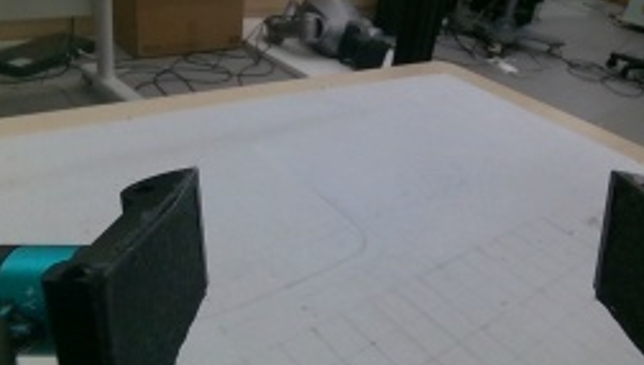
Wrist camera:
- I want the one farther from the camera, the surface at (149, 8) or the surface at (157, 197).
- The surface at (149, 8)
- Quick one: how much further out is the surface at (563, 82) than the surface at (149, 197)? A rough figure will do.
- 298 cm
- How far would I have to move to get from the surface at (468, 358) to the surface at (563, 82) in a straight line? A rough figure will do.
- 315 cm
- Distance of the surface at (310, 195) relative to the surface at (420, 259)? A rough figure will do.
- 9 cm
